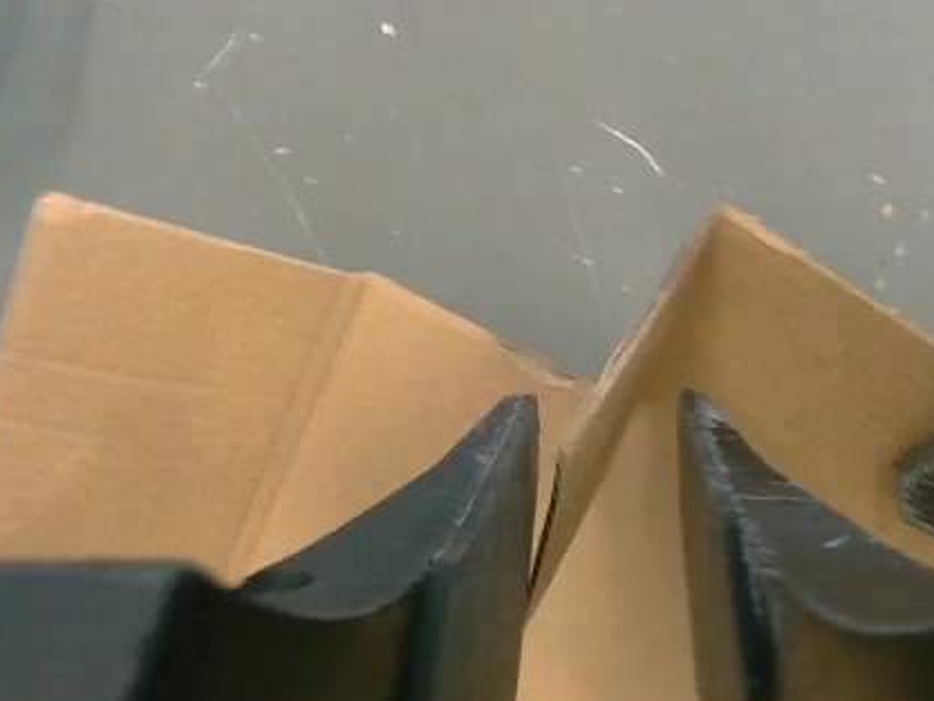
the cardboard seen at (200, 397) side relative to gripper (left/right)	left
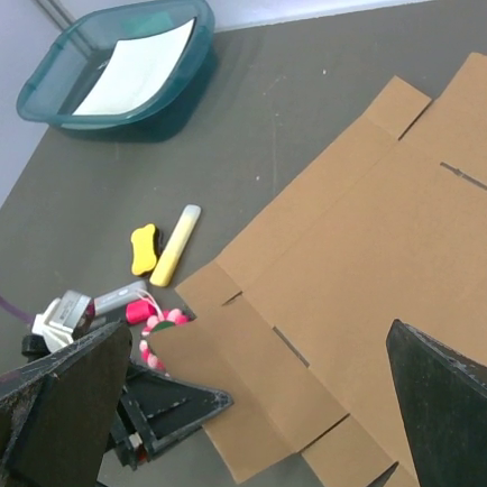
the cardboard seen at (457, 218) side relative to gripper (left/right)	right
